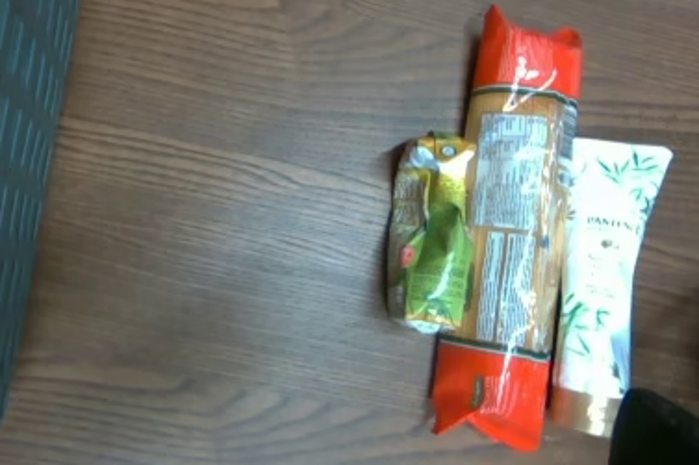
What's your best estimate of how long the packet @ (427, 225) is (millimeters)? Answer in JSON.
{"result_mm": 128}
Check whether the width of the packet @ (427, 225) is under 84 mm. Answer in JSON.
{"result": true}
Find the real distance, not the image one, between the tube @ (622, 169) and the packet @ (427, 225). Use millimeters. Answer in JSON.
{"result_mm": 165}
